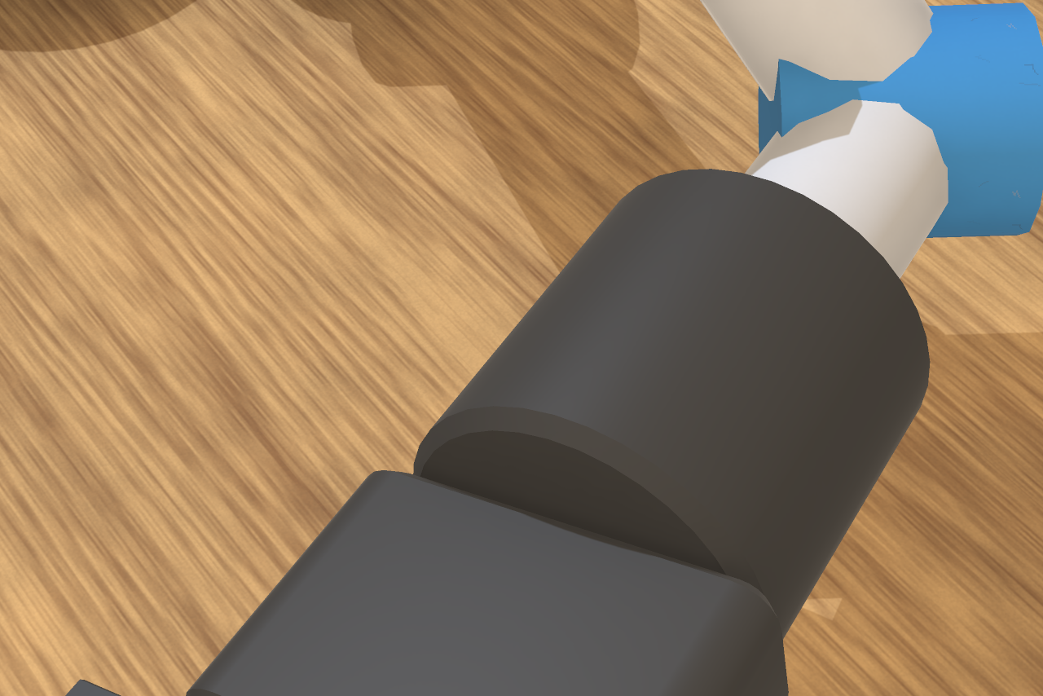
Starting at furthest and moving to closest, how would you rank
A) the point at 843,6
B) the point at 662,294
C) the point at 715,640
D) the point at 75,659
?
the point at 75,659 > the point at 843,6 > the point at 662,294 > the point at 715,640

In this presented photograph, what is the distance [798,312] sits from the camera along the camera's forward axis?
0.337m

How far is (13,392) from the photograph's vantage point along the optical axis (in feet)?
1.571

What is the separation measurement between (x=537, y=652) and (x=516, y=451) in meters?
0.037

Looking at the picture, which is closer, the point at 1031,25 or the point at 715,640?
the point at 715,640

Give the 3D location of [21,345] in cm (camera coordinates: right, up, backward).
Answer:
(-13.2, 0.1, -48.8)

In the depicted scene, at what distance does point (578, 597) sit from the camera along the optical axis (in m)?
0.310

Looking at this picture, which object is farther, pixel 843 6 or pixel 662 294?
pixel 843 6

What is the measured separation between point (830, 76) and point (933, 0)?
17.1 cm

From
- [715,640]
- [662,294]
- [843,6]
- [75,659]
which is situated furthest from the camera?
[75,659]

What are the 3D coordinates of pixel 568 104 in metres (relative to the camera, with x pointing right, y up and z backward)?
(0.014, 0.070, -0.535)

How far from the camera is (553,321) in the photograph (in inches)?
13.32

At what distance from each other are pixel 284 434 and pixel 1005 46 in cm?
19.7

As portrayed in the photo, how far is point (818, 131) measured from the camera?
0.394 meters

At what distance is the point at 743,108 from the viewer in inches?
20.91

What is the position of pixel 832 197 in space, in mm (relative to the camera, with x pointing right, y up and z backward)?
(63, 31, -378)

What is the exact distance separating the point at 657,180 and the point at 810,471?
0.072 meters

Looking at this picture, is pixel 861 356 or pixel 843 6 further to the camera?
pixel 843 6

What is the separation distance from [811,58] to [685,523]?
5.24 inches

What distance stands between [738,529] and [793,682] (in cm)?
11.7

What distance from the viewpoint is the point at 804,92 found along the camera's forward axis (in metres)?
0.401

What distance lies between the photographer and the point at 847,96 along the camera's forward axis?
400mm

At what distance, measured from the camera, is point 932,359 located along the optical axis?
18.61 inches
